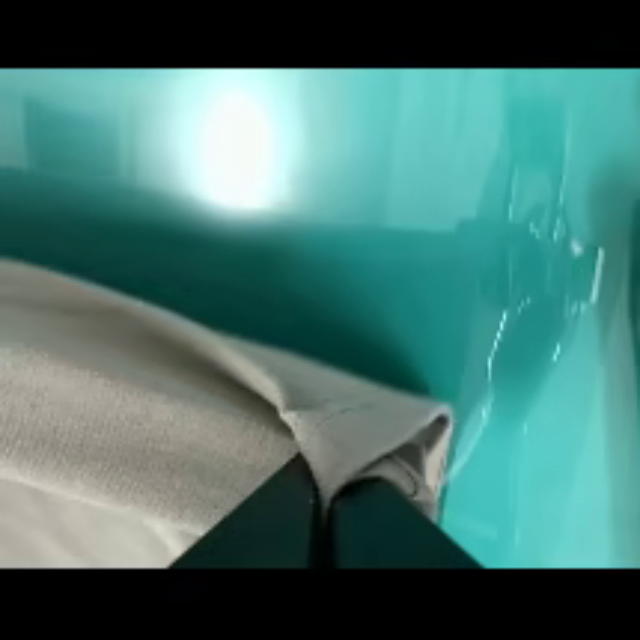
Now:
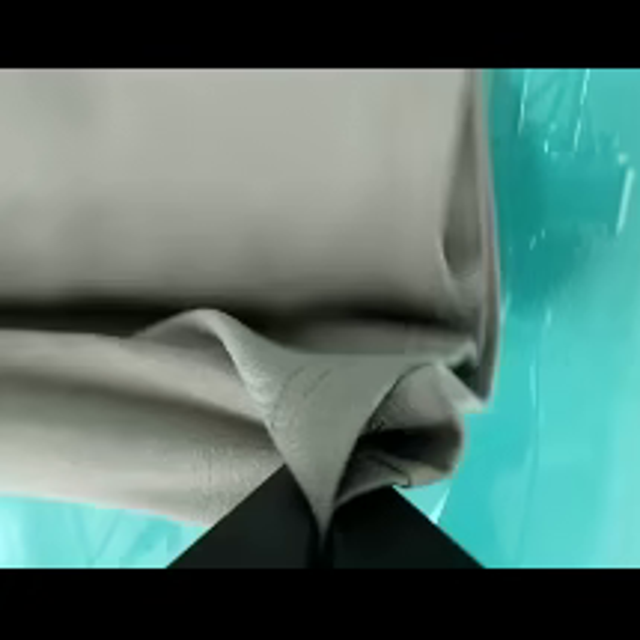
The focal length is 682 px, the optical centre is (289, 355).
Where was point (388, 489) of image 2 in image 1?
on the gripper
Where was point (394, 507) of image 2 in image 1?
on the gripper
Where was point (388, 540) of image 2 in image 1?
on the gripper
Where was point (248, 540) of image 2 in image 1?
on the gripper
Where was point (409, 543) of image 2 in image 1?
on the gripper
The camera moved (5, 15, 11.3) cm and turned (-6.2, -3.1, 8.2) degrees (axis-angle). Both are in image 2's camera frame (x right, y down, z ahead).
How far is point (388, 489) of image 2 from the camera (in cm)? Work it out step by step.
In image 1: it moves with the camera, so can't triangulate
Depth: about 13.4 cm
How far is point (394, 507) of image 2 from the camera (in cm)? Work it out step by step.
In image 1: it moves with the camera, so can't triangulate
Depth: about 12.6 cm
